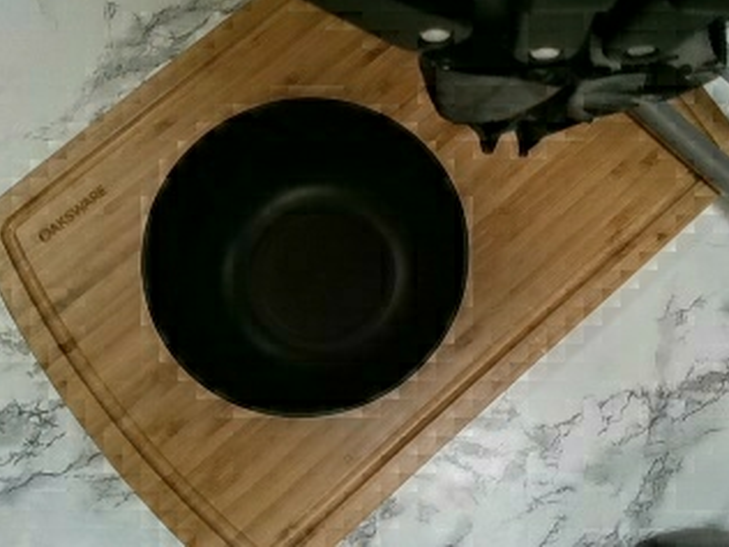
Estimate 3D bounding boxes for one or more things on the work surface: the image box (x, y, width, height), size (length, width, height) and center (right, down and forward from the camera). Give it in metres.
dark round object: [141, 99, 325, 316], [0.165, 0.161, 0.082], [-0.029, -0.005, 0.409] m

